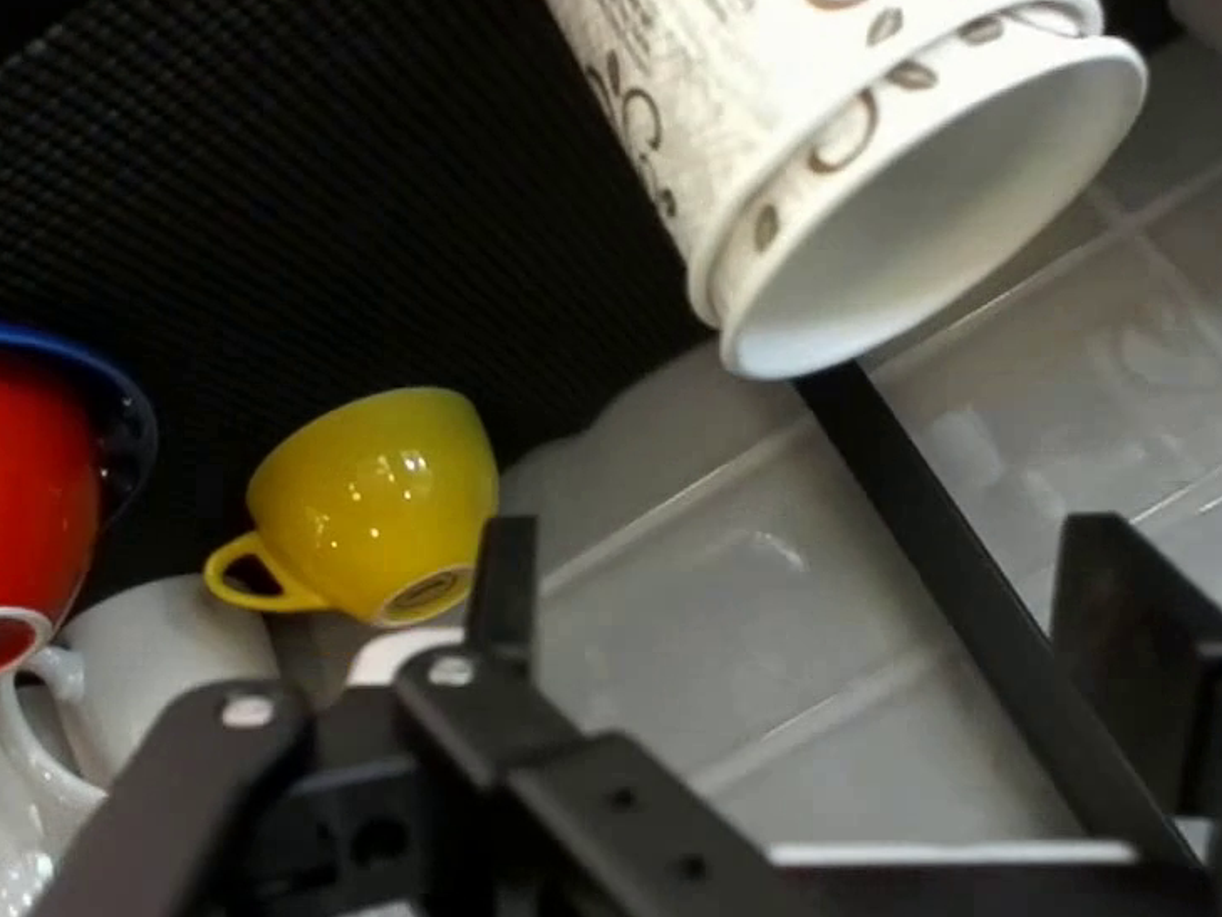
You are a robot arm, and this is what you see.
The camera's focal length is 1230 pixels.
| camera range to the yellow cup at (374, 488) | 0.442 meters |
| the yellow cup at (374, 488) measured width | 0.091 meters |
